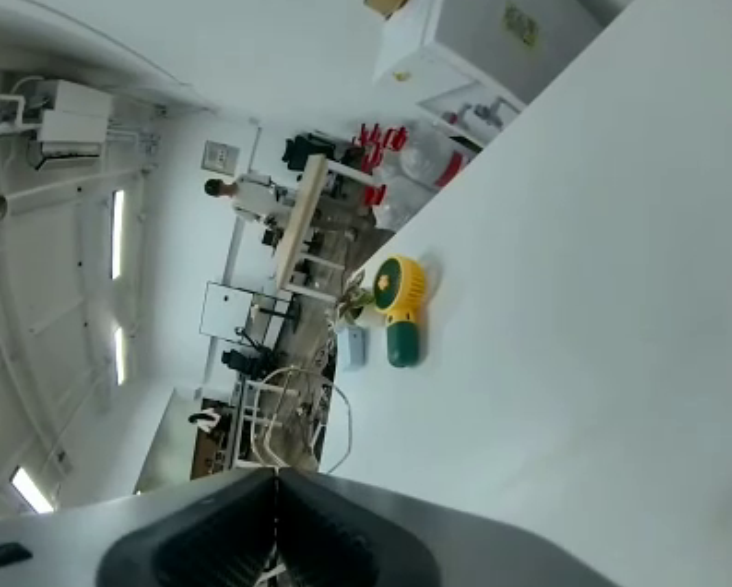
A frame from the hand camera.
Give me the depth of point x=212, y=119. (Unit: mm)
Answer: 3971 millimetres
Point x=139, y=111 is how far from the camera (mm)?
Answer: 2993 millimetres
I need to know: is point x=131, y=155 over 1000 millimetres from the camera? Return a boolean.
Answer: true
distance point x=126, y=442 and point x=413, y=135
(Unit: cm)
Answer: 579.5 centimetres
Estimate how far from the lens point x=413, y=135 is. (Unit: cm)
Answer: 147.1 centimetres
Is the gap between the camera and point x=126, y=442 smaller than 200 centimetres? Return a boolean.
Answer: false
